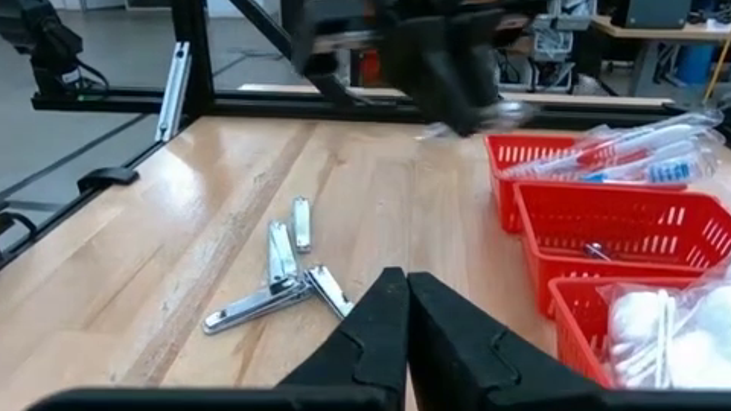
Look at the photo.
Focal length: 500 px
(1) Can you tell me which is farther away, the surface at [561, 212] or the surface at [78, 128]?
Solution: the surface at [78, 128]
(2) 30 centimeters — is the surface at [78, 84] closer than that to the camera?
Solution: no
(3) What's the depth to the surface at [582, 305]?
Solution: approx. 28.7 centimeters
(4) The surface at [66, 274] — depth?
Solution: approx. 38.2 centimeters
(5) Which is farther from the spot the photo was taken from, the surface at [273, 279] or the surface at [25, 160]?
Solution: the surface at [25, 160]
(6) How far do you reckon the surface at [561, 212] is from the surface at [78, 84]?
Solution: approx. 73.4 centimeters
